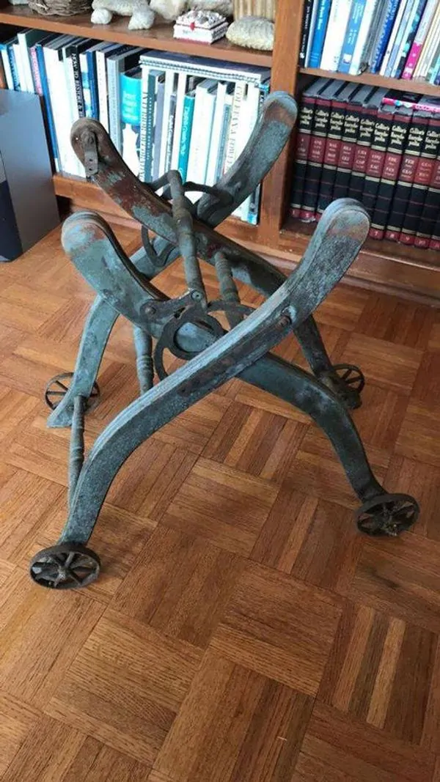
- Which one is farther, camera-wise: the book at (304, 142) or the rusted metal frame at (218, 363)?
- The book
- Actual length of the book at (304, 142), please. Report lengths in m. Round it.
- Around 0.3 m
